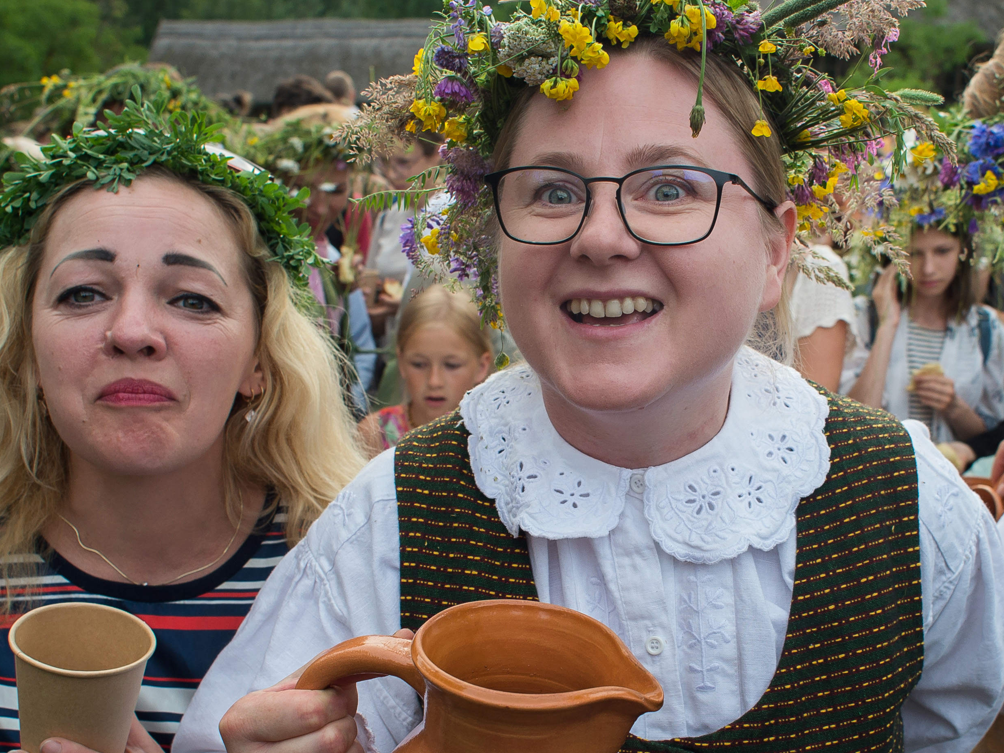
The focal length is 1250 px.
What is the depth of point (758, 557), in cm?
75.4
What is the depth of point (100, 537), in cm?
88.4
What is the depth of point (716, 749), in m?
0.706
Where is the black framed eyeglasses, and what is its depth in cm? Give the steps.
Pixel: (636, 200)
Edges: (494, 204), (777, 202)
Span in the image = sqrt((777 - 494)^2 + (204 - 202)^2) = 283 px
True span ≈ 16.0 cm
Distance = focal length * true span / span in the image = 1250 * 16.0 / 283 = 70.7 cm
